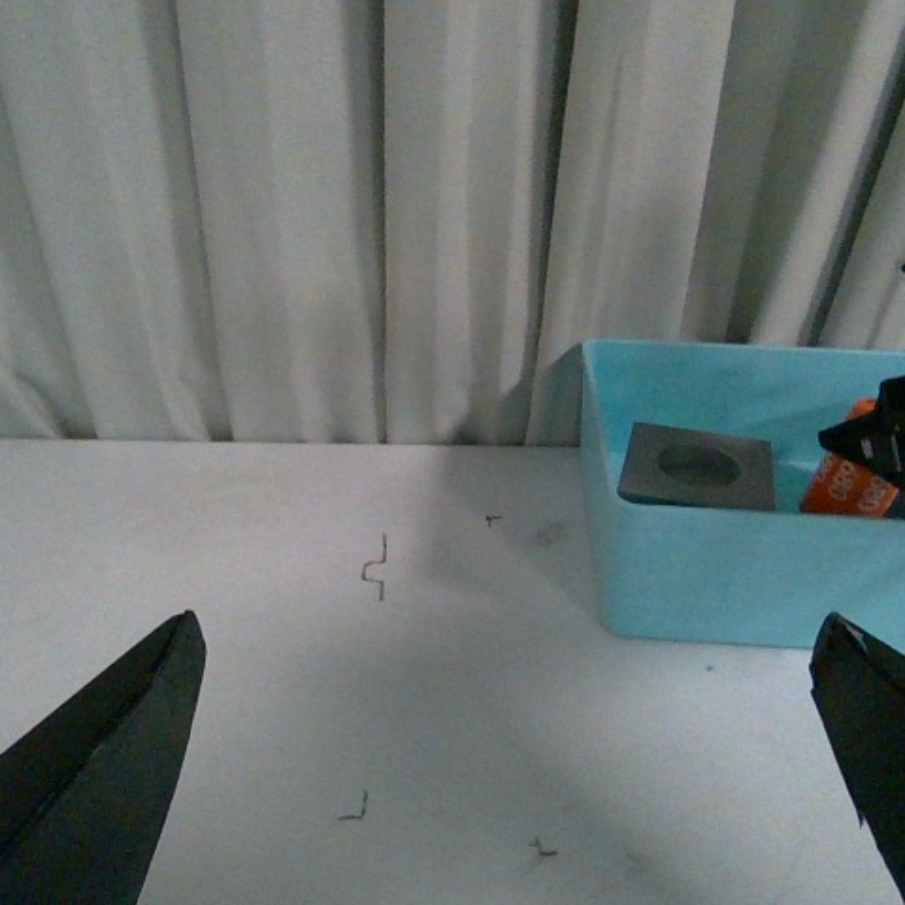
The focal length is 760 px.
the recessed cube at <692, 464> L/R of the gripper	right
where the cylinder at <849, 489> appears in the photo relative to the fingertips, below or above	above
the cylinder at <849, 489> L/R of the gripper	right
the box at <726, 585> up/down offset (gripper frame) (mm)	down by 204
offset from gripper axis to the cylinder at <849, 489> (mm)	right by 245, down by 166
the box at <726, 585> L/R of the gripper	right
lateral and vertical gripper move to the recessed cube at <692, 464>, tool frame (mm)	right by 164, down by 172
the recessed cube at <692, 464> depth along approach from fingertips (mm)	340
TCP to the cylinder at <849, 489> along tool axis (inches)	12
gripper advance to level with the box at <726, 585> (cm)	26
